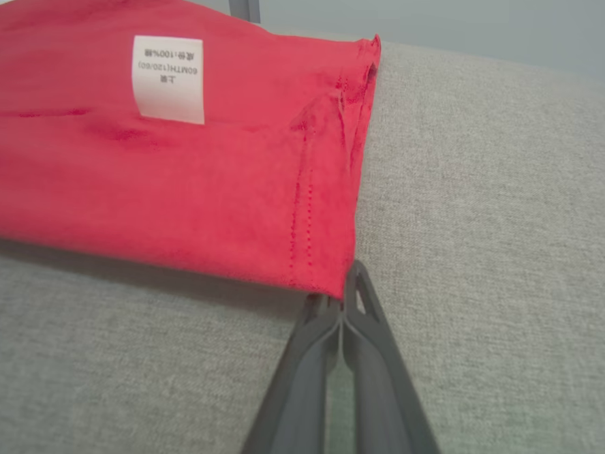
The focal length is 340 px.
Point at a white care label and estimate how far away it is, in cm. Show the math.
Position in the image: (166, 56)
Edge pixels: (168, 37), (168, 118)
Size in the image = 118 - 37 = 81 px
Physical size ≈ 3.0 cm
Depth = focal length * physical size / size in the image = 340 * 3.0 / 81 = 12.6 cm
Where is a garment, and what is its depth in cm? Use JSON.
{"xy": [39, 165], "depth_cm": 11.9}
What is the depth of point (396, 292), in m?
0.118
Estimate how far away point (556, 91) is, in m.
0.258
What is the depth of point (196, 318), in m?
0.103
